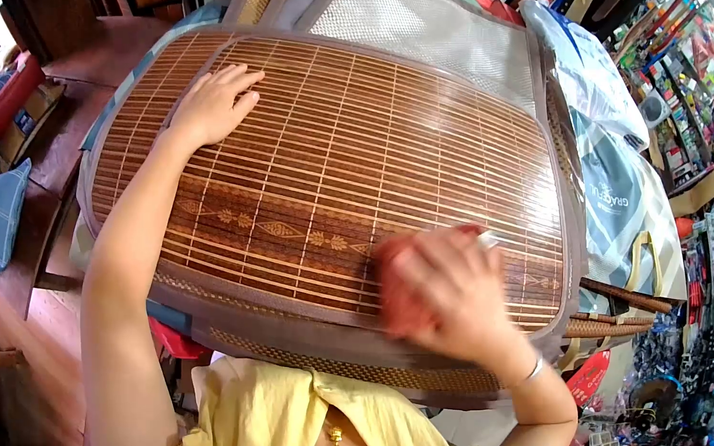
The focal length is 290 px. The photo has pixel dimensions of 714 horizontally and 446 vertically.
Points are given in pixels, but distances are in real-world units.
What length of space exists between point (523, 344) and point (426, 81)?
15.56 inches

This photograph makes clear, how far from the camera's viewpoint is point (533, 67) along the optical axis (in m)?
0.510

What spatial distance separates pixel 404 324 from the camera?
26.8 cm

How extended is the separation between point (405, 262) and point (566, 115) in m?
0.540

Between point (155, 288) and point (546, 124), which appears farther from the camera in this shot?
point (546, 124)

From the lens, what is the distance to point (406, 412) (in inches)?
10.26

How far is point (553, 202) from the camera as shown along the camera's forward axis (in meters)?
0.387

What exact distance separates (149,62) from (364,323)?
0.511 meters

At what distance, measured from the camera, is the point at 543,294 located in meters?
0.337

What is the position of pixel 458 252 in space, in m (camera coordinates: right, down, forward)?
(0.101, 0.030, 0.278)

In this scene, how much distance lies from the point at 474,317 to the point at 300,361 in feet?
0.735

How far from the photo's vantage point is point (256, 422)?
200 mm

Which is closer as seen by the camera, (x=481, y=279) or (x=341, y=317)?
(x=481, y=279)

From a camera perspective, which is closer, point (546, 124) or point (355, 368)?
point (355, 368)

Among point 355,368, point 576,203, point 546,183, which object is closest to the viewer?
point 355,368

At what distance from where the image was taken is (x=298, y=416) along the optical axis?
224 millimetres

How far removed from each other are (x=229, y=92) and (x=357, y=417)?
383mm

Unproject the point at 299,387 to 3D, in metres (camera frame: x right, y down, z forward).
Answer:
(-0.055, 0.167, 0.259)

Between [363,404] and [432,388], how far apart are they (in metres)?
0.152

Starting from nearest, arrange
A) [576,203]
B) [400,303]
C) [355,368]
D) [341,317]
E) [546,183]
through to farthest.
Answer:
[400,303]
[341,317]
[355,368]
[546,183]
[576,203]

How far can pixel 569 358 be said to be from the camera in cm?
46.3

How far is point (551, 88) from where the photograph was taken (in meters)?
0.502

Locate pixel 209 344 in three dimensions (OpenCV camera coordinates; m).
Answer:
(-0.207, 0.177, 0.356)
